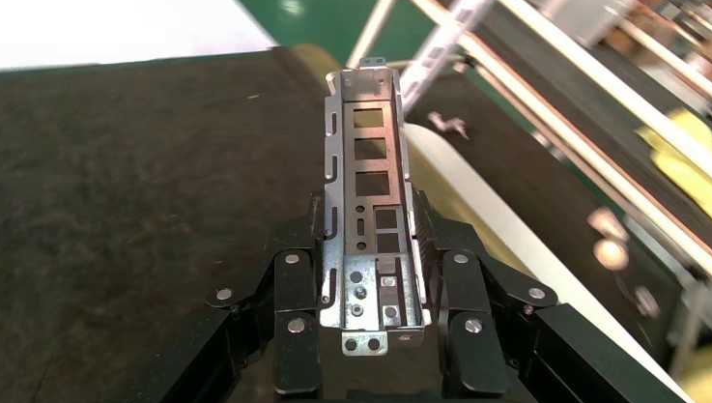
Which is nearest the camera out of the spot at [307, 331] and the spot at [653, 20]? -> the spot at [307, 331]
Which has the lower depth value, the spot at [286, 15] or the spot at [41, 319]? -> the spot at [41, 319]
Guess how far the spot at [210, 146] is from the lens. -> 28.2 cm
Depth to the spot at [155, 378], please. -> 8.0 cm
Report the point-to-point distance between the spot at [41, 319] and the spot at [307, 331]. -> 14.9 cm
